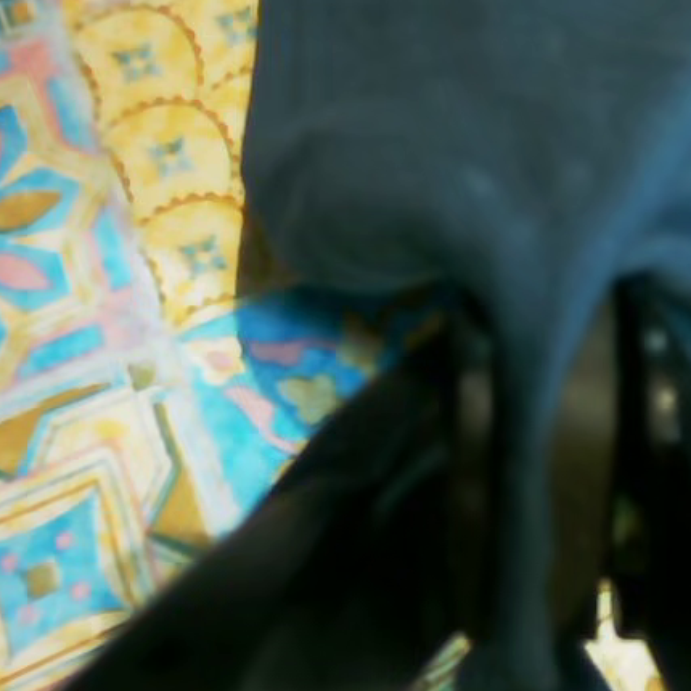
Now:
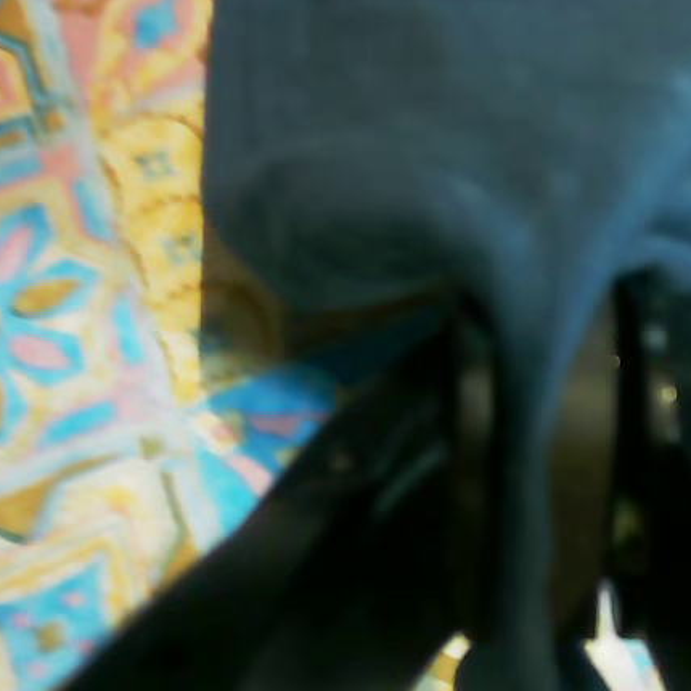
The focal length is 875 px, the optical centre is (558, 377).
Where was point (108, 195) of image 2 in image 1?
[85, 96]
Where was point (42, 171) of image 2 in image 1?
[11, 69]
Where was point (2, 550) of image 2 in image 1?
out of view
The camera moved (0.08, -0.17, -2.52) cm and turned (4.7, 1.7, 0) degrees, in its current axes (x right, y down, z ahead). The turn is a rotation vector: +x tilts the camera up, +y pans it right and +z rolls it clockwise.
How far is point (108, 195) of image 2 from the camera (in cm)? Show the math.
Match in image 1: (85, 96)
Lens distortion: small
With the camera's turn undone = (85, 96) rotated by (-4.7, -1.7, 0) degrees = (62, 169)
Shift in x = 62 - 108 = -46 px
Pixels from centre = 62 - 558 = -496 px
Depth = (focal length × move right - pixels from centre × move ahead) / shift = (875 × 0.08 - (-496) × (-2.52)) / (-46) = (70 - 1249.92) / (-46) = -1179.92 / (-46) = 25.7 cm
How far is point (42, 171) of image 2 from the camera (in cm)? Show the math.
Match in image 1: (11, 69)
Lens distortion: small
With the camera's turn undone = (11, 69) rotated by (-4.7, -1.7, 0) degrees = (-11, 143)
Shift in x = -11 - 42 = -53 px
Pixels from centre = -11 - 558 = -569 px
Depth = (focal length × move right - pixels from centre × move ahead) / shift = (875 × 0.08 - (-569) × (-2.52)) / (-53) = (70 - 1433.88) / (-53) = -1363.88 / (-53) = 25.7 cm
